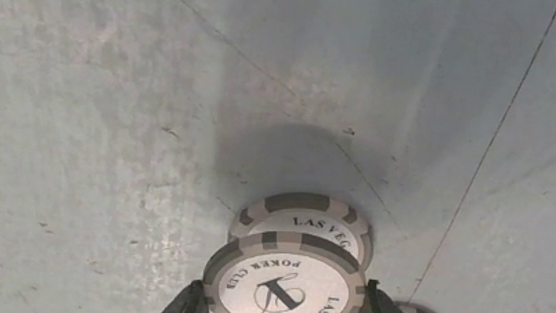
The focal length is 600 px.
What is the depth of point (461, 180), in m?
0.15
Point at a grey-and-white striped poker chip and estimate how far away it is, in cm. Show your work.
Location: (296, 211)
Edges: (243, 209), (371, 239)
Size in the image = sqrt((371 - 243)^2 + (239 - 209)^2) = 131 px
Physical size ≈ 3.5 cm
Depth = focal length * physical size / size in the image = 600 * 3.5 / 131 = 16.0 cm
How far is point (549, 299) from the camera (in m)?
0.18
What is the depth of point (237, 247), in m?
0.14
